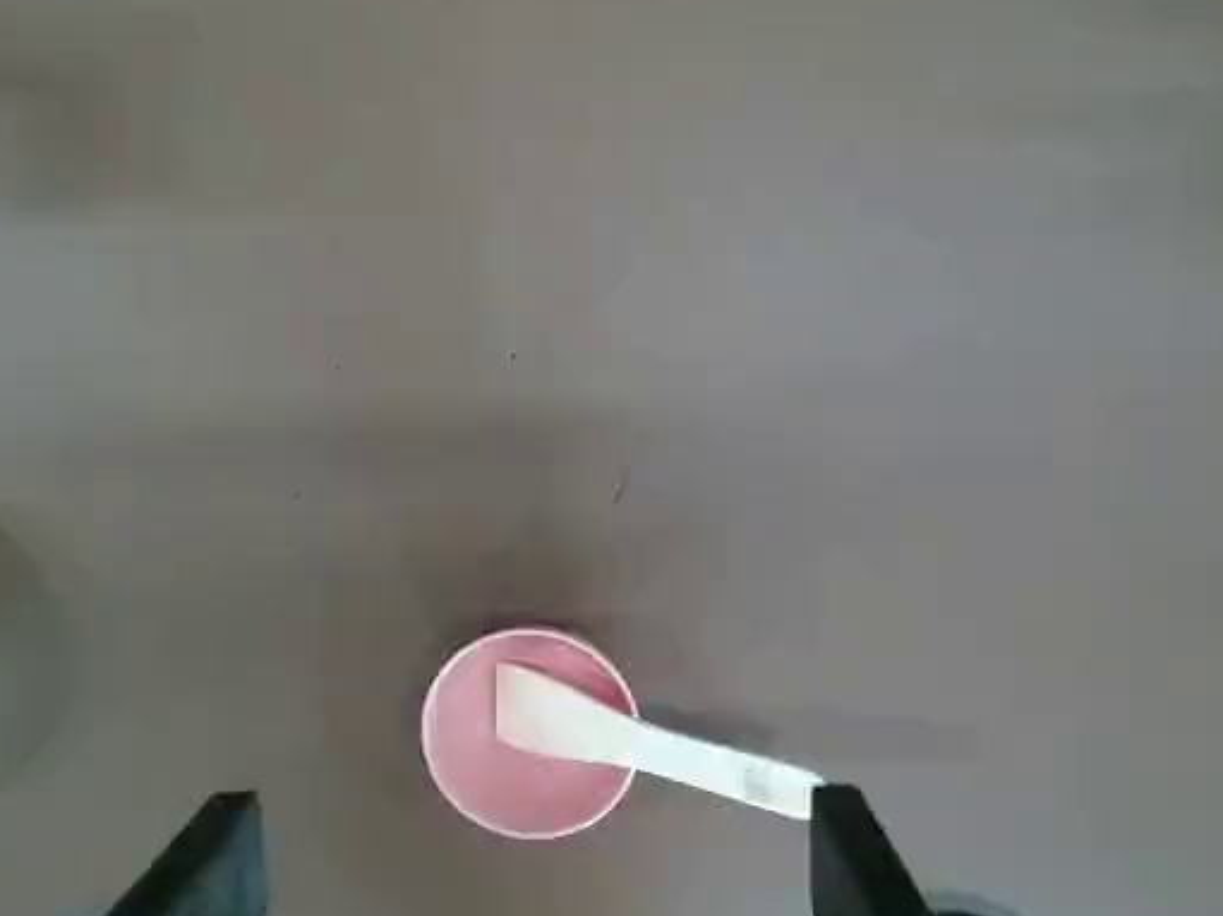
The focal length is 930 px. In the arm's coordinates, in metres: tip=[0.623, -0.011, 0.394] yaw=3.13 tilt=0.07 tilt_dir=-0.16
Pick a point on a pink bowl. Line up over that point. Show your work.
Pink bowl: pixel (514, 794)
Spot straight below the gripper: (632, 493)
Error right in the picture ≈ -0.067 m
Error up in the picture ≈ -0.169 m
Picture right, in the arm's axes = (cos(yaw), sin(yaw)) = (cos(3.13), sin(3.13)) = (-1.000, 0.012)
Picture up, in the arm's axes = (-sin(yaw), cos(yaw)) = (-0.012, -1.000)
Move = error right * picture right + error up * picture up = -0.067 * (-1.000, 0.012) + (-0.169) * (-0.012, -1.000) = (0.069, 0.168) m
Goal = tip + move = (0.623, -0.011) + (0.069, 0.168) = (0.692, 0.157) m
Length of the move = sqrt(0.069^2 + 0.168^2) = 0.182 m
Lined up to begin with (within 0.02 m)? 0.182 >= 0.02, so no
